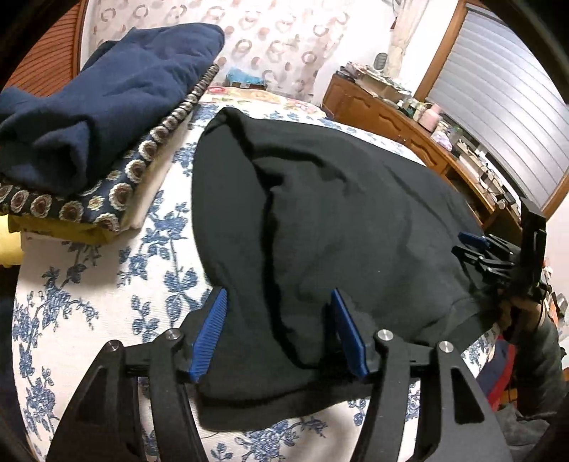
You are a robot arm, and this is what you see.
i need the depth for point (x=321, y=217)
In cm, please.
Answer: 16.0
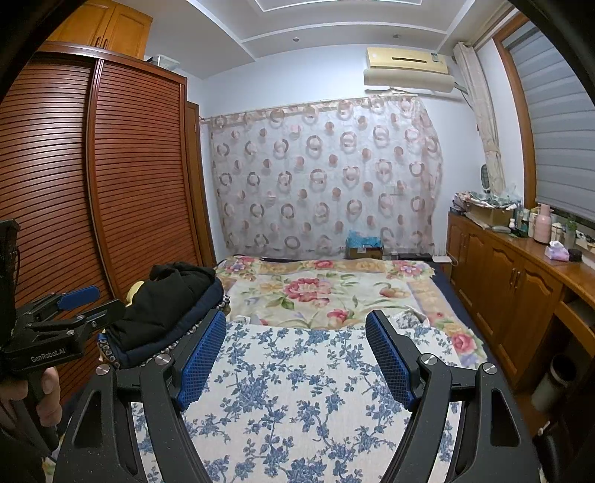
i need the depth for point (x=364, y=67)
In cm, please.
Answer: 155.2
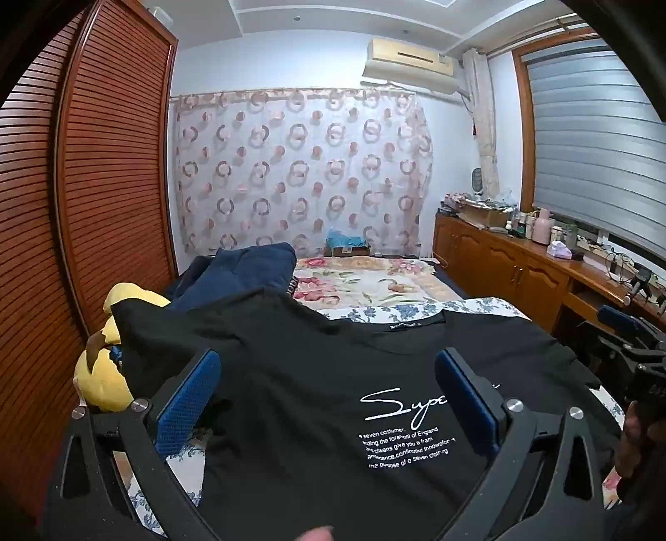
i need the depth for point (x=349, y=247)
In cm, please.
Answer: 196.0
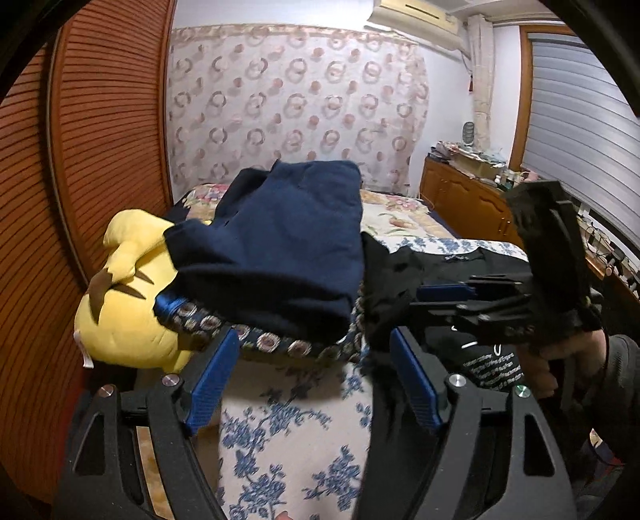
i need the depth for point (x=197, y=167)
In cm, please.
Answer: 173.8
